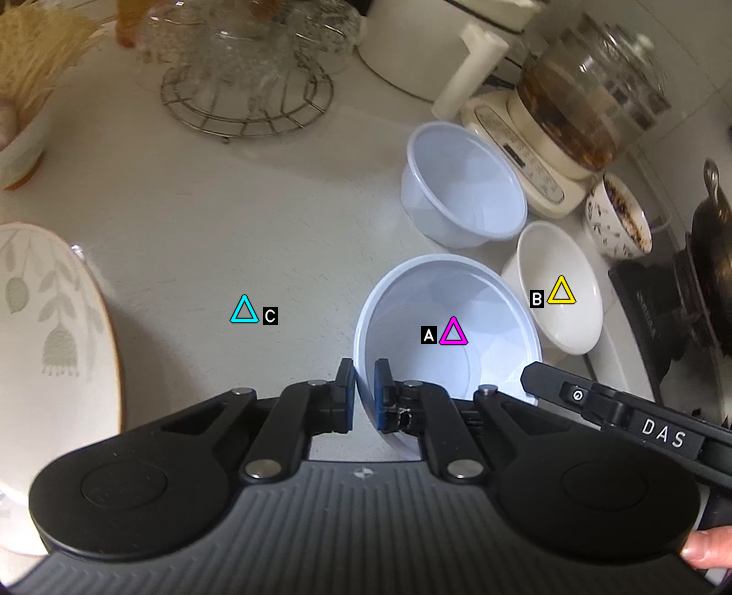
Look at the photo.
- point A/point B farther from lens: point B
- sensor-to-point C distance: 0.21 m
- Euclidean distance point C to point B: 0.29 m
